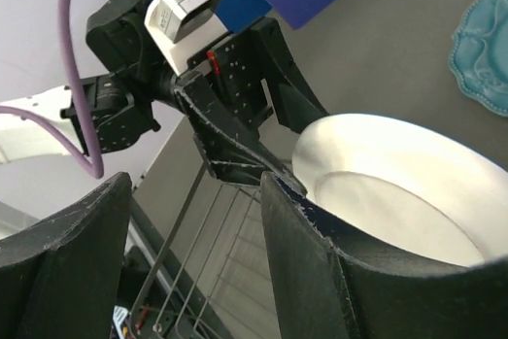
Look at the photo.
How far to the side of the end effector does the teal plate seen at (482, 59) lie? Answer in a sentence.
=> For the fingers to line up with the teal plate seen at (482, 59), the hand should shift 0.304 m to the right.
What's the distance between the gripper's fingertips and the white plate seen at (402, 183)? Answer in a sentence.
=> The gap between the jaw tips and the white plate seen at (402, 183) is about 0.166 m.
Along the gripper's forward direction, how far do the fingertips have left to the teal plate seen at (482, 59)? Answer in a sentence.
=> The forward offset of the teal plate seen at (482, 59) from the gripper's fingertips along the approach axis is 0.237 m.
